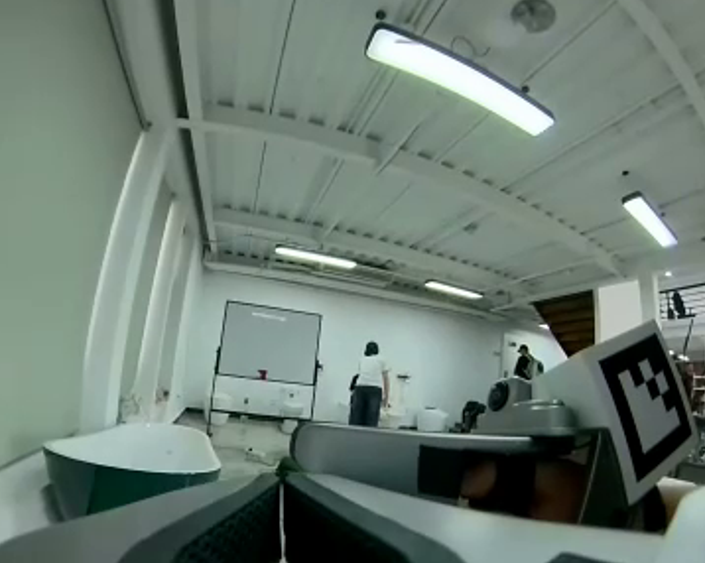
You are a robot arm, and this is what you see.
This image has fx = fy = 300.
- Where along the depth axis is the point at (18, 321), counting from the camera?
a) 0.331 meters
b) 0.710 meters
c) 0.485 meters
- b)
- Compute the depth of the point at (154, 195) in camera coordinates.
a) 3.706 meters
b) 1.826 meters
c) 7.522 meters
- b)
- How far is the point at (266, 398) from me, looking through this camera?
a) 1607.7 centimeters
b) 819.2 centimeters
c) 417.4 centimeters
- c)
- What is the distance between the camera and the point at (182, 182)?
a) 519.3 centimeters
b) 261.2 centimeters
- b)
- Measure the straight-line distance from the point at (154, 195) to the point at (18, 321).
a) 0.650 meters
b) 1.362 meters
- b)
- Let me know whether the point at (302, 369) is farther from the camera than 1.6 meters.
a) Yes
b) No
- a)
